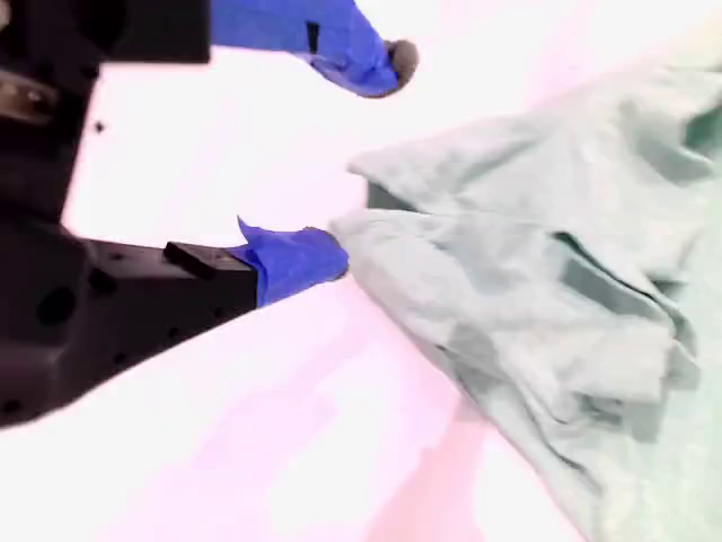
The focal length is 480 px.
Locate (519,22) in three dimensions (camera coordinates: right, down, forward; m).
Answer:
(0.073, -0.145, 0.272)

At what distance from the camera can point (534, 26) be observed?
26.2cm

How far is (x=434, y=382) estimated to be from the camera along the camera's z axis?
19.6 cm

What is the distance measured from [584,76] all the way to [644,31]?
1.13 inches

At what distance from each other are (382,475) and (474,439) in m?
0.04

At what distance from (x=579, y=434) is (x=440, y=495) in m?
0.06

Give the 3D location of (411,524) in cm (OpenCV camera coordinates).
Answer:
(0.9, 10.3, 17.6)

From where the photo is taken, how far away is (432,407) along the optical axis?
0.630 feet

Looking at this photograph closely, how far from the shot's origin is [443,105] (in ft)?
0.91

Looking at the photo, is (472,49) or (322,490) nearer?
(322,490)

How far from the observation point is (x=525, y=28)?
0.27 meters

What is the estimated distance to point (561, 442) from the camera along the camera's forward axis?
150 millimetres

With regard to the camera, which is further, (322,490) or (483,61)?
(483,61)

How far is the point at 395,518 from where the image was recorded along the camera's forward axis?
0.592ft

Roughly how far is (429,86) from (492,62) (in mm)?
41

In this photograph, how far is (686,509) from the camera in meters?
0.13

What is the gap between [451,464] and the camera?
0.581 feet

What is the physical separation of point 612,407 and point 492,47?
0.22 meters

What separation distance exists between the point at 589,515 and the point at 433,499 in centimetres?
5.5

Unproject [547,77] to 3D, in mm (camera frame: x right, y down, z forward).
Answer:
(78, -98, 238)
